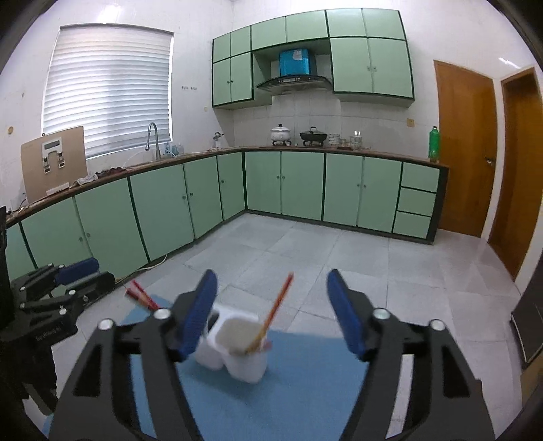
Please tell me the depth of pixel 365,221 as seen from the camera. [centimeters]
186.2
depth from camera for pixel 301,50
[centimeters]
168.3
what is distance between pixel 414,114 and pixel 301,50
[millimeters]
1407
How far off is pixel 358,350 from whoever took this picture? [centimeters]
7.5
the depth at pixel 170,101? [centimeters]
178.0
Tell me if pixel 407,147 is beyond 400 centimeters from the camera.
no
